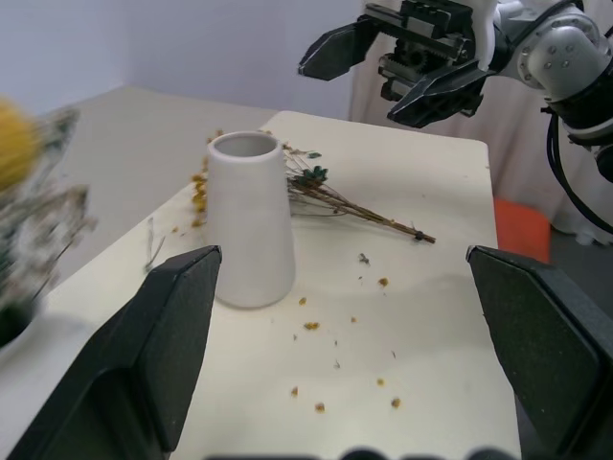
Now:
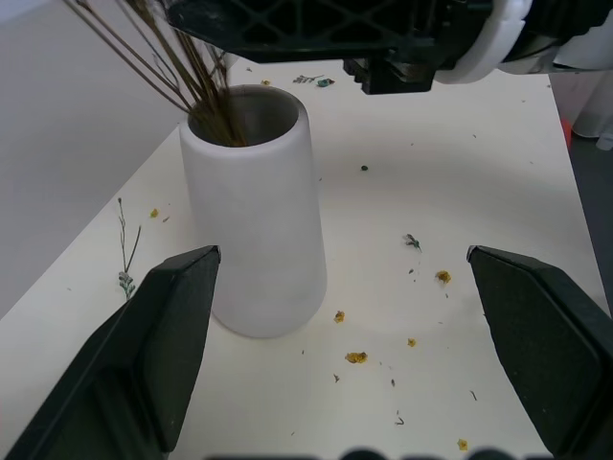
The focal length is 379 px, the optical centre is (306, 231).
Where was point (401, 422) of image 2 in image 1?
[338, 365]
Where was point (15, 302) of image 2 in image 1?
[68, 278]
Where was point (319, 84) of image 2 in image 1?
[310, 156]
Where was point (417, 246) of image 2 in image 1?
[367, 262]
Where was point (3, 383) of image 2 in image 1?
[56, 325]
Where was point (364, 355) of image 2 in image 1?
[317, 324]
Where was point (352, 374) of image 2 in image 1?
[307, 336]
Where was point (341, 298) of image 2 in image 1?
[306, 287]
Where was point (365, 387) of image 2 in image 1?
[315, 344]
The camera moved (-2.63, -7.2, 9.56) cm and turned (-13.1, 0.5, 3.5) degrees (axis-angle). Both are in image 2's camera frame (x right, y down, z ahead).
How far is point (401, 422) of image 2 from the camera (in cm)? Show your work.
Match in image 1: (338, 365)
Lens distortion: small
Corrected for the turn = (338, 365) rotated by (13.1, -0.5, -3.5) degrees = (338, 271)
Shift in y = 271 − 422 = -151 px
Pixels from centre = 271 − 231 = 40 px
Depth = (focal length × move down − pixels from centre × move ahead) ÷ shift = (379 × (-7.2) − 40 × 9.56) ÷ (-151) = (-2728.8 − 382.4) ÷ (-151) = -3111.2 ÷ (-151) = 20.6 cm
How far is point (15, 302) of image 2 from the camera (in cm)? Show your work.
Match in image 1: (68, 278)
Lens distortion: small
Corrected for the turn = (68, 278) rotated by (13.1, -0.5, -3.5) degrees = (66, 206)
Shift in y = 206 − 302 = -96 px
Pixels from centre = 206 − 231 = -25 px
Depth = (focal length × move down − pixels from centre × move ahead) ÷ shift = (379 × (-7.2) − (-25) × 9.56) ÷ (-96) = (-2728.8 − (-239)) ÷ (-96) = -2489.8 ÷ (-96) = 25.9 cm
